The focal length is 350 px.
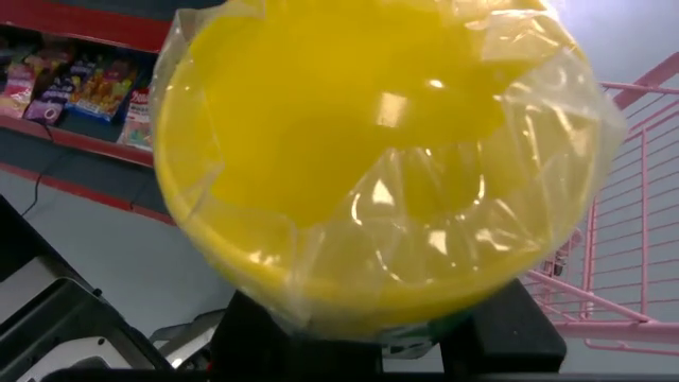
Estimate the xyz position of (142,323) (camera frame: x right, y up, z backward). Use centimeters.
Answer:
(-66.3, -44.2, -117.0)

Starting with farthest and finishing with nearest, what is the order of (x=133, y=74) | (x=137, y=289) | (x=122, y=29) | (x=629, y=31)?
(x=629, y=31) > (x=137, y=289) > (x=133, y=74) > (x=122, y=29)

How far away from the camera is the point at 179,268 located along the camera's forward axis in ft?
3.963

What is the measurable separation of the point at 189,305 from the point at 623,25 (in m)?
2.186

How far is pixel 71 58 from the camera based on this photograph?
1008mm

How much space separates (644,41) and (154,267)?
226.4 cm

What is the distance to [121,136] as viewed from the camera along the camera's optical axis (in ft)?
2.836

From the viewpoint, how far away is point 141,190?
4.155 ft

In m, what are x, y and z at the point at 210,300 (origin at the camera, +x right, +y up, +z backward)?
(-0.428, -0.363, -1.159)

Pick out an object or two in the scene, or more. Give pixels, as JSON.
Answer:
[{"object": "yellow lid", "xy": [383, 159]}]

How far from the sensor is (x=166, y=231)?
1257 millimetres

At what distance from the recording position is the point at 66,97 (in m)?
0.933

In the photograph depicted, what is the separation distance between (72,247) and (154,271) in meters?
0.364

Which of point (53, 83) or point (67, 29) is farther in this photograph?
point (53, 83)

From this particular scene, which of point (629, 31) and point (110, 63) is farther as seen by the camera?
point (629, 31)

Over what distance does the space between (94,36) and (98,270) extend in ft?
3.581

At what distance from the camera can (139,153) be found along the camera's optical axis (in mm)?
855

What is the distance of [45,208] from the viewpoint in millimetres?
1368
